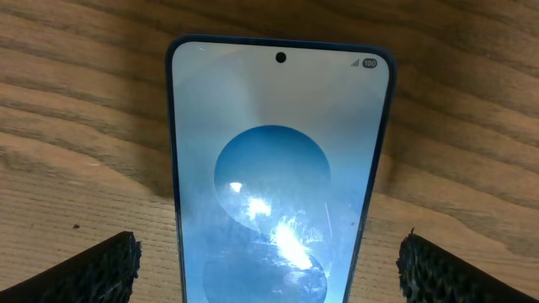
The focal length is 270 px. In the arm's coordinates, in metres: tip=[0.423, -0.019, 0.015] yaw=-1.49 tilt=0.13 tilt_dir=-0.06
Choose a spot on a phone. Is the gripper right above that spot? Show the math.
Phone: at (278, 169)
Going straight down, the gripper lands at: (268, 222)
Error right in the picture ≈ 0.004 m
Error up in the picture ≈ 0.024 m
Picture right, in the arm's axes = (cos(yaw), sin(yaw)) = (cos(-1.49), sin(-1.49)) = (0.081, -0.997)
Picture up, in the arm's axes = (-sin(yaw), cos(yaw)) = (0.997, 0.081)
Move = error right × picture right + error up × picture up = 0.004 × (0.081, -0.997) + 0.024 × (0.997, 0.081) = (0.024, -0.002) m
Target = tip + move = (0.423, -0.019) + (0.024, -0.002) = (0.447, -0.021) m
Length of the move = √(0.024² + (-0.002)²) = 0.024 m
Lined up (within 0.02 m)? 0.024 ≥ 0.02, so no
